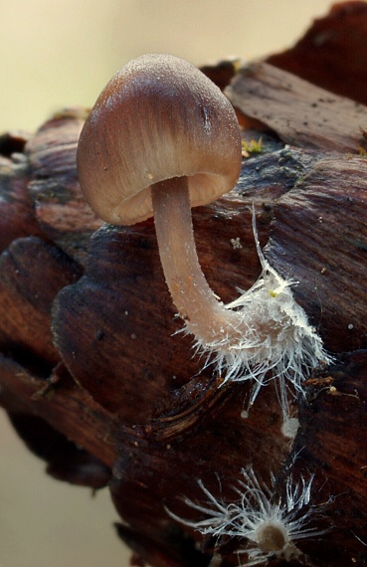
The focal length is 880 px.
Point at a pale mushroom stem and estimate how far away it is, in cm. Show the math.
Position in the image: (186, 265)
Endpoints: (160, 183), (212, 340)
Apparent size = √((212 - 160)² + (340 - 183)²) = 165 px
Physical size ≈ 1.3 cm
Distance = focal length × physical size / apparent size = 880 × 1.3 / 165 = 6.9 cm
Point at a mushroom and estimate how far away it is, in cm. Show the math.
Position in the image: (170, 176)
Endpoints: (122, 69), (266, 373)
Apparent size = √((266 - 122)² + (373 - 69)²) = 336 px
Physical size ≈ 2.5 cm
Distance = focal length × physical size / apparent size = 880 × 2.5 / 336 = 6.5 cm
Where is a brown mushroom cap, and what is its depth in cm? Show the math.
Position in the image: (157, 139)
Endpoints: (84, 191), (221, 92)
Apparent size = √((221 - 84)² + (191 - 92)²) = 169 px
Physical size ≈ 1.2 cm
Distance = focal length × physical size / apparent size = 880 × 1.2 / 169 = 6.2 cm
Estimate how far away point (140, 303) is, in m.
0.071
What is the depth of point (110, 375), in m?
0.072
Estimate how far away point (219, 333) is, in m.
0.069
